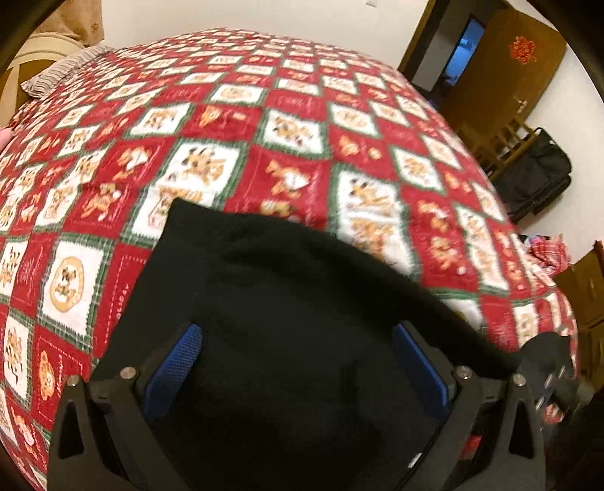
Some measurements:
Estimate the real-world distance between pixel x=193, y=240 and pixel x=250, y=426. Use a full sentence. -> A straight line from pixel x=193, y=240 to pixel x=250, y=426 would be 14.0 cm long.
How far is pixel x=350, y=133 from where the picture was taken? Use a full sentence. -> Along the camera's viewing axis, pixel x=350, y=133 is 29.7 cm out.
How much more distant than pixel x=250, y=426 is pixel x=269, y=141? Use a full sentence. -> Measured from the camera, pixel x=269, y=141 sits behind pixel x=250, y=426 by 13.5 cm.
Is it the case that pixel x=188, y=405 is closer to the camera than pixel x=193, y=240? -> yes
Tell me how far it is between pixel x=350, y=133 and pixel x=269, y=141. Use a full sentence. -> A straight line from pixel x=350, y=133 to pixel x=269, y=141 would be 13.0 cm long.
